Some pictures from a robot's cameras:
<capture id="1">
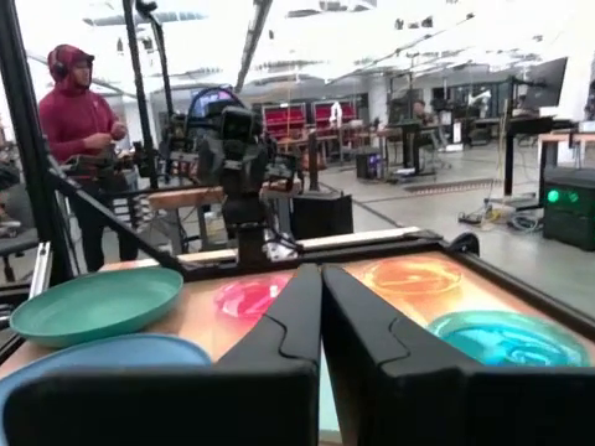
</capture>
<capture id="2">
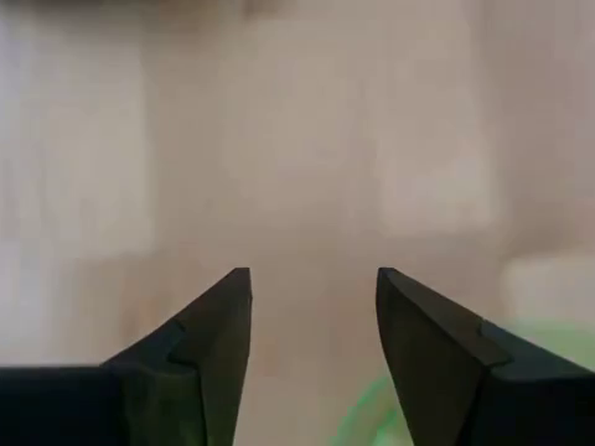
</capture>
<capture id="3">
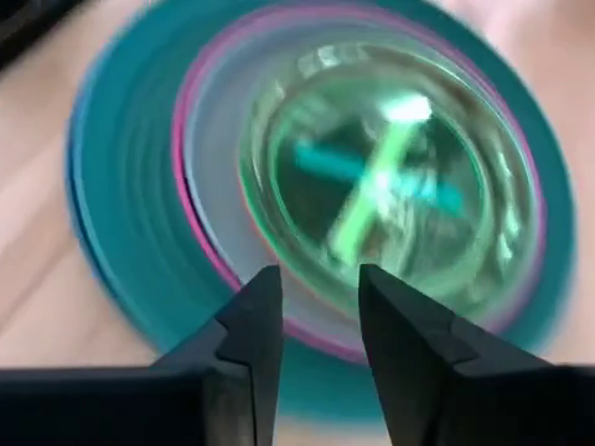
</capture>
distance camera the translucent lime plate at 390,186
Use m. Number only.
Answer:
0.20
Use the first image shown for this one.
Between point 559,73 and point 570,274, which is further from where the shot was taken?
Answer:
point 559,73
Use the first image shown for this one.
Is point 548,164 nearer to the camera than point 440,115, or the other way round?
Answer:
point 548,164
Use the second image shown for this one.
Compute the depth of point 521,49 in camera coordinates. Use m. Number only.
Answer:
0.16
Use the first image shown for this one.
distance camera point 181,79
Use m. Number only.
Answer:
4.55
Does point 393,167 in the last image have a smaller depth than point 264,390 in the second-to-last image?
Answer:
No
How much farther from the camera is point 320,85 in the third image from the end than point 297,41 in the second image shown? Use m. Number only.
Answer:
4.93
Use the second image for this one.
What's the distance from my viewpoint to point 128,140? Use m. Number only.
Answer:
0.17
